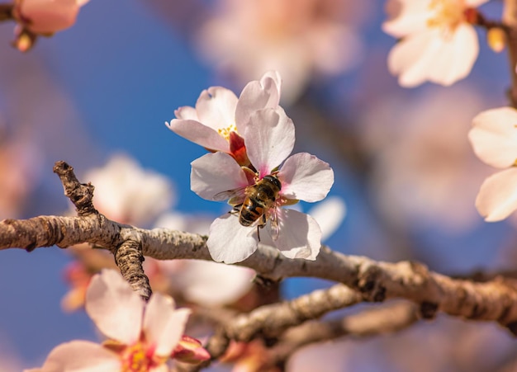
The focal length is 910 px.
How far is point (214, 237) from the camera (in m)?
0.211
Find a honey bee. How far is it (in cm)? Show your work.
Location: (256, 203)
Edge pixels: (215, 196), (274, 206)
Apparent size = √((274 − 215)² + (206 − 196)²) = 60 px
True size ≈ 1.4 cm
Distance from the camera = focal length × true size ÷ apparent size = 910 × 1.4 ÷ 60 = 21.2 cm
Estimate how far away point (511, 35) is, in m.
0.275
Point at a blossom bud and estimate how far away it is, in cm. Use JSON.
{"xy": [190, 350], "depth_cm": 19.6}
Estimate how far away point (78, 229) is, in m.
0.199
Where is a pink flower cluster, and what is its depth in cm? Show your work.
Location: (253, 171)
Edge pixels: (219, 87), (288, 256)
Apparent size = √((288 − 219)² + (256 − 87)²) = 183 px
True size ≈ 4.3 cm
Distance from the camera = focal length × true size ÷ apparent size = 910 × 4.3 ÷ 183 = 21.4 cm
